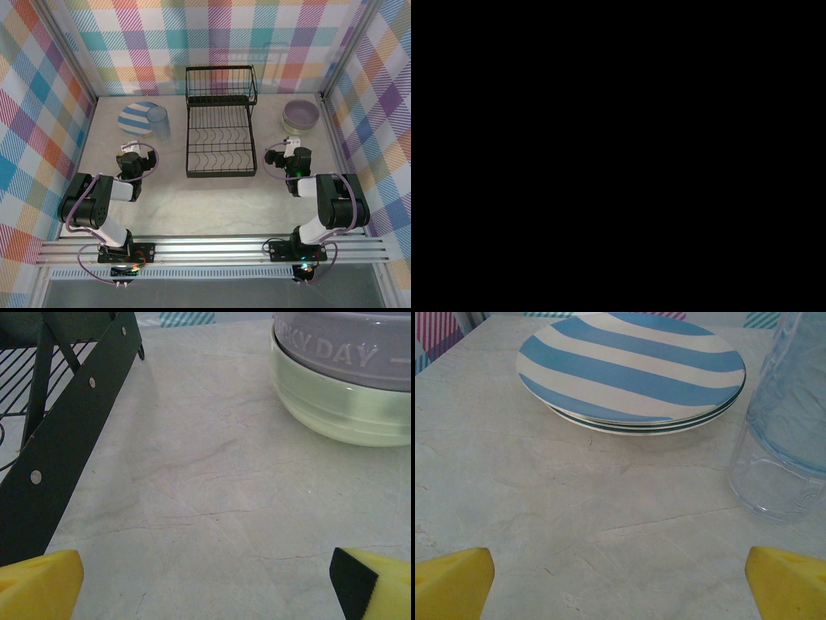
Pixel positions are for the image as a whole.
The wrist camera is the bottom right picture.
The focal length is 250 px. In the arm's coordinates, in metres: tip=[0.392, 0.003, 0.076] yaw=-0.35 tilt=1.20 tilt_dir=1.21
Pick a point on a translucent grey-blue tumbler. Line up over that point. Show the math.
Translucent grey-blue tumbler: at (790, 421)
Going straight down, the gripper lands at: (617, 603)
Gap right in the image ≈ 0.081 m
Gap up in the image ≈ 0.058 m
Image right, in the arm's axes = (cos(yaw), sin(yaw)) = (cos(-0.35), sin(-0.35)) = (0.939, -0.343)
Image up, in the arm's axes = (-sin(yaw), cos(yaw)) = (0.343, 0.939)
Move = gap right × image right + gap up × image up = 0.081 × (0.939, -0.343) + 0.058 × (0.343, 0.939) = (0.096, 0.027) m
Target = tip + move = (0.392, 0.003) + (0.096, 0.027) = (0.488, 0.030) m
Length of the move = √(0.096² + 0.027²) = 0.100 m
Lined up to begin with (within 0.02 m)? 0.100 ≥ 0.02, so no
